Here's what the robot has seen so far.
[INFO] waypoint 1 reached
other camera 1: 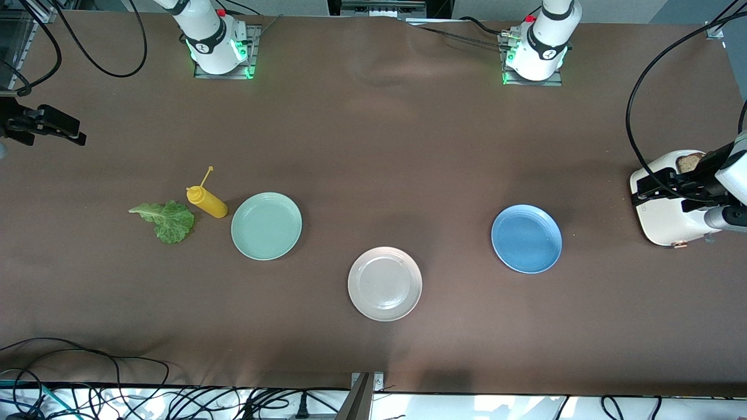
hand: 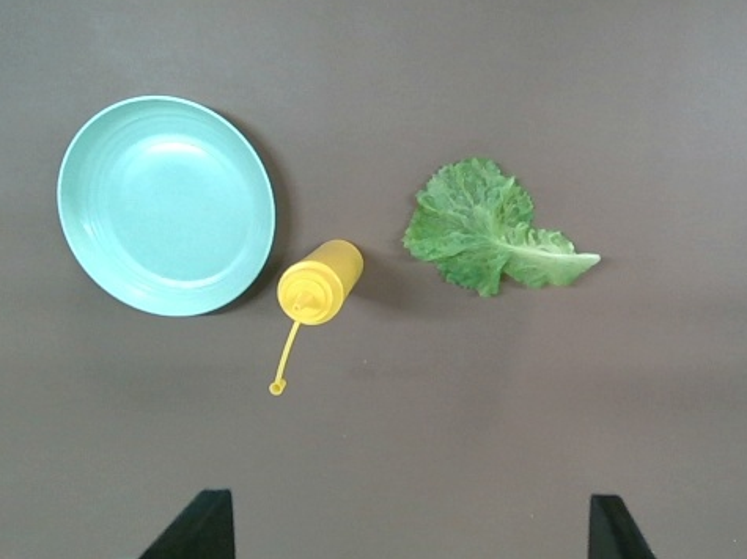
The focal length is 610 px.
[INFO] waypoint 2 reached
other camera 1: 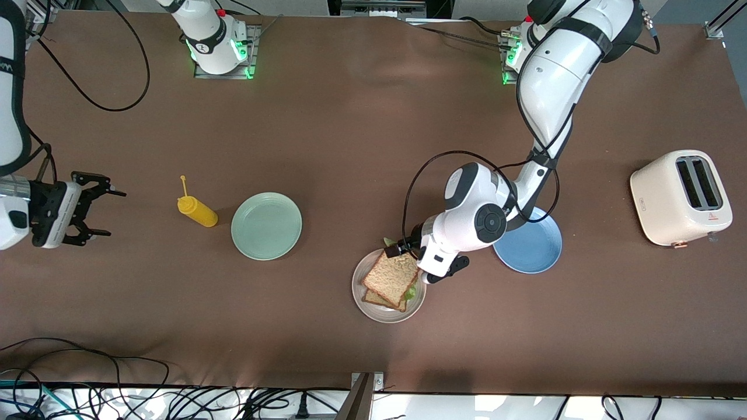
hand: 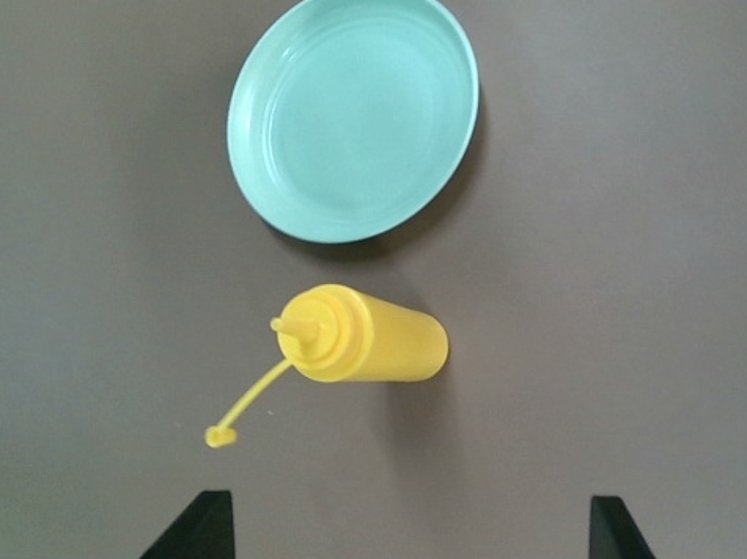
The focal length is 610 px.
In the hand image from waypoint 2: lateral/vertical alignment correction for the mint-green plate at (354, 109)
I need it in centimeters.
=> Left: 6.3 cm, up: 15.9 cm.
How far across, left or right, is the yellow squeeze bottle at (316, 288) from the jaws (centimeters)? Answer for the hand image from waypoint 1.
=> Left: 8.5 cm.
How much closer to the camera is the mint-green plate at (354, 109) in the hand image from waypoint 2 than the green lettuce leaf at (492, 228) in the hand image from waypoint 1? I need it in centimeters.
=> 9.2 cm.
